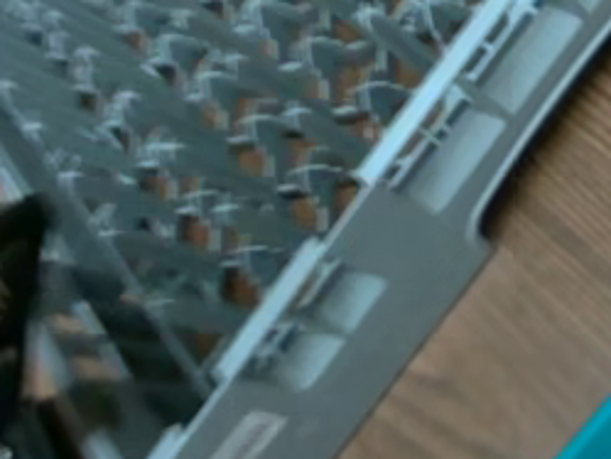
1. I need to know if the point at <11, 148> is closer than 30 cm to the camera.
No.
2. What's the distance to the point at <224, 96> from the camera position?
That's 48.5 cm.
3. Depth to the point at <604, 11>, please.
32.3 cm from the camera.
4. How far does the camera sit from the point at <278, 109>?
It's roughly 46.4 cm from the lens.
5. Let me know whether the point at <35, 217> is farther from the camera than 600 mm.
No.
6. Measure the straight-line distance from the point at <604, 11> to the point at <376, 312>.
Approximately 16.3 cm.
